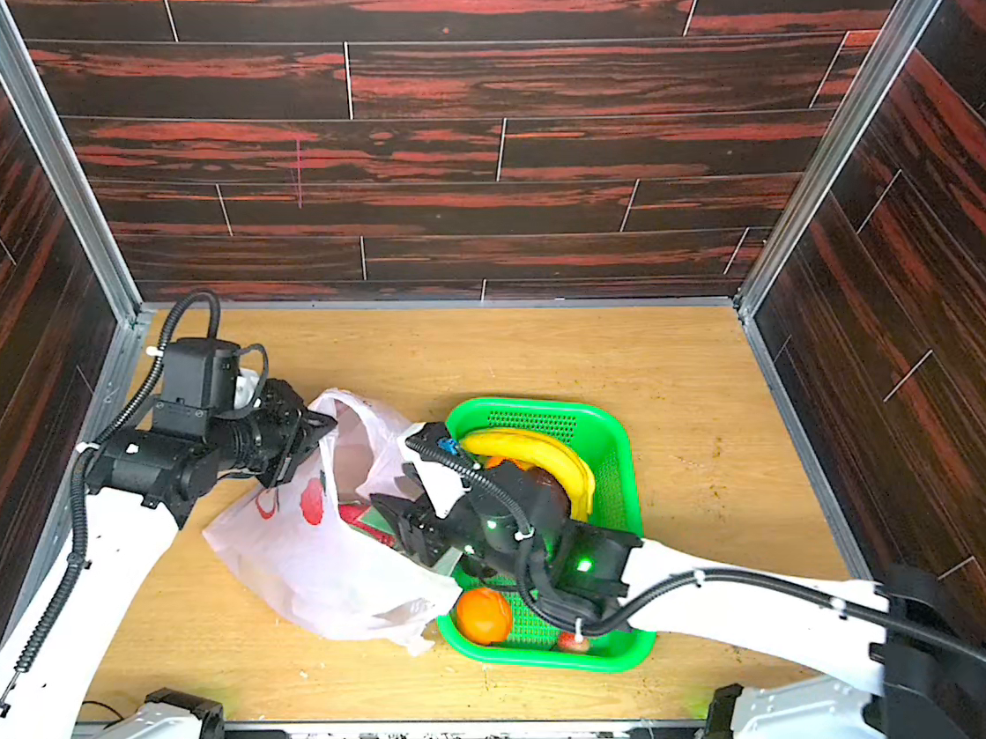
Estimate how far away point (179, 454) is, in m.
0.512
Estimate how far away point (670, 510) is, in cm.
96.0
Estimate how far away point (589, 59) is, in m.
0.884
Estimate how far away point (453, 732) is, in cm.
78.6
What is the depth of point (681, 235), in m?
1.128
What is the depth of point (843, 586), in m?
0.461
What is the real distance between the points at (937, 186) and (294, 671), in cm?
101.3
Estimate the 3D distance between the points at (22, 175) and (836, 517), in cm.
133.1
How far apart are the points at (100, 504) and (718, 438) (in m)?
0.920
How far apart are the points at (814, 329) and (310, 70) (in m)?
0.889
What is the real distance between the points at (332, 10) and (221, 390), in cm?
53.6
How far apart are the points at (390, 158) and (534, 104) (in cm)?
22.6
